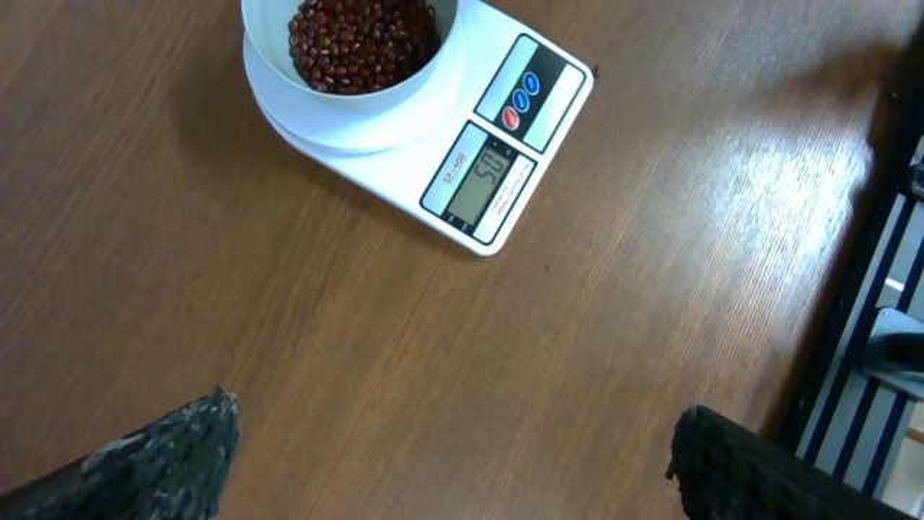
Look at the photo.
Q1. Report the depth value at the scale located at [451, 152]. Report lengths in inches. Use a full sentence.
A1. The scale located at [451, 152] has a depth from the camera of 12 in.

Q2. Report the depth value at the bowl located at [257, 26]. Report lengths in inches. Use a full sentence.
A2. The bowl located at [257, 26] has a depth from the camera of 10 in.

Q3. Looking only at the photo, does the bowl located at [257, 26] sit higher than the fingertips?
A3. Yes.

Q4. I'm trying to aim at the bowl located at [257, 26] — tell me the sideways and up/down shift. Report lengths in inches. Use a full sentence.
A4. The lateral and vertical move bringing the gripper in line with the bowl located at [257, 26] is 5 in left and 3 in up.

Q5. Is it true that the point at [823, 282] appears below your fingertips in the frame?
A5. No.

